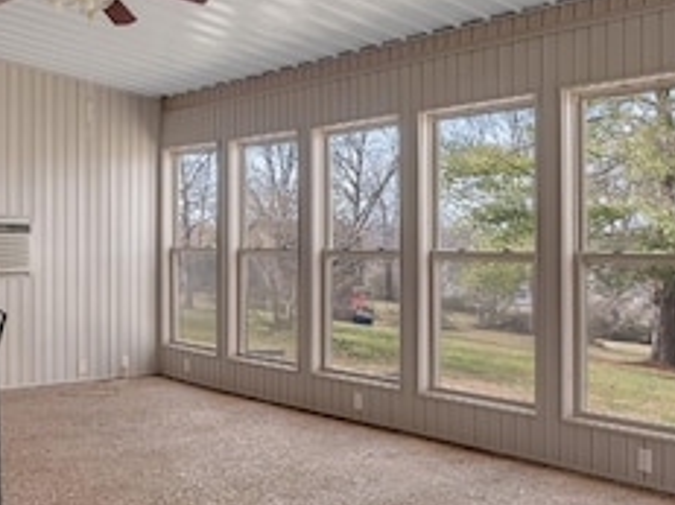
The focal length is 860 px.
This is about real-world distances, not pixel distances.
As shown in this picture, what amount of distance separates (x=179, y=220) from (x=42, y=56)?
199 cm

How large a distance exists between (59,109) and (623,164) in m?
4.82

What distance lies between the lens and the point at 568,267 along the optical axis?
495 centimetres

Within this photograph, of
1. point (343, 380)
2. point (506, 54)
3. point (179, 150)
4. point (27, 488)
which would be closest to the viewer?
point (27, 488)

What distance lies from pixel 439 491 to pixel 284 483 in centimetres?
82

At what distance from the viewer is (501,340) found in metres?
5.41

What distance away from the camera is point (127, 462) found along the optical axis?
16.3 ft

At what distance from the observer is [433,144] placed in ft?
19.3

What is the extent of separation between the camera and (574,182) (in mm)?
4969

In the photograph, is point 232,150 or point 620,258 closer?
point 620,258

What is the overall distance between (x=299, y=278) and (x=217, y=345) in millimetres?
1246

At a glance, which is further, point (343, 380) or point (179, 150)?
point (179, 150)

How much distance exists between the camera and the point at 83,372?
7.66 metres

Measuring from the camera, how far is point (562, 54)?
4.98 m

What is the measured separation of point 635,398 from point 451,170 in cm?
191

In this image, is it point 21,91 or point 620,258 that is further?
point 21,91

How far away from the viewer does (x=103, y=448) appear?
5.33 m

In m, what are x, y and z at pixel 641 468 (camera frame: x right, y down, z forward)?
(1.61, 1.14, 4.57)

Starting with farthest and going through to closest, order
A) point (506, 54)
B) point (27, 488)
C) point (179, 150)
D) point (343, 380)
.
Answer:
1. point (179, 150)
2. point (343, 380)
3. point (506, 54)
4. point (27, 488)

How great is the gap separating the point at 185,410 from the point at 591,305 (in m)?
3.18

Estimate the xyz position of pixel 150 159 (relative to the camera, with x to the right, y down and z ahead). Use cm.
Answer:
(-175, -88, 810)

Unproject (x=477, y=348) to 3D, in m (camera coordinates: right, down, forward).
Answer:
(0.90, 0.62, 5.56)

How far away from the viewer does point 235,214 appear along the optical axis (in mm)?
7411
